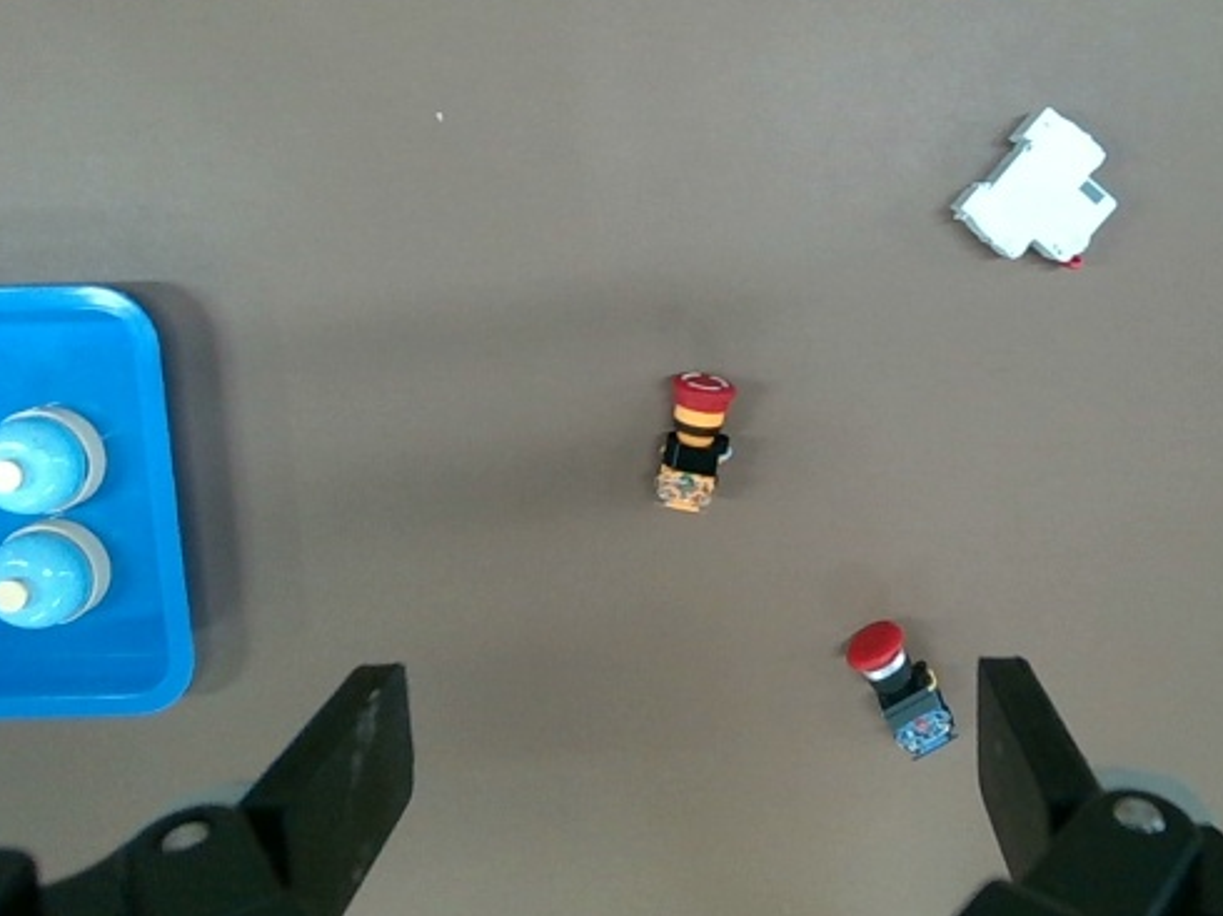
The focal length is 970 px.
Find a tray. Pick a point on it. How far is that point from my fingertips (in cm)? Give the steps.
Where the fingertips would meet: at (693, 677), depth: about 16.4 cm
Tray: at (71, 345), depth: about 58.0 cm
Forward = object depth - fingertip depth = 58.0 - 16.4 = 41.6 cm
Right of the fingertips: about -40.5 cm
Down from the fingertips: about -4.8 cm
Straight-line distance = sqrt(forward^2 + right^2 + down^2) = sqrt(41.6^2 + (-40.5)^2 + (-4.8)^2) = 58.3 cm
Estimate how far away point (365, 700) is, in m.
0.134
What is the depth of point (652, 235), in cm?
57.1
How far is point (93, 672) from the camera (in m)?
0.599
